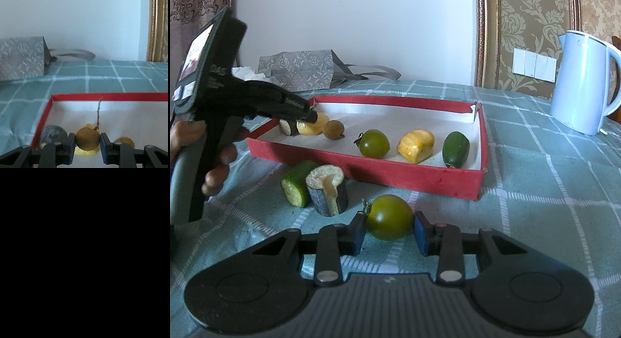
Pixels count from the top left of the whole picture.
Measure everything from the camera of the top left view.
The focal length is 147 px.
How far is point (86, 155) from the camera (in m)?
0.187
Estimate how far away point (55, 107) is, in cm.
26.7
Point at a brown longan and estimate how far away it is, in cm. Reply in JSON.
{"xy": [88, 141], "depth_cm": 13.7}
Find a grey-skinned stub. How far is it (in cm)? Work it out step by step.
Location: (53, 133)
Edges: (40, 137), (66, 131)
Size in the image = sqrt((66 - 40)^2 + (137 - 131)^2) = 27 px
Actual size: about 3.5 cm
Distance from the camera = focal length * actual size / size in the image = 147 * 3.5 / 27 = 19.1 cm
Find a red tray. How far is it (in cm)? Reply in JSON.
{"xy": [128, 96], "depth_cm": 26.5}
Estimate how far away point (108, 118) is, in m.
0.251
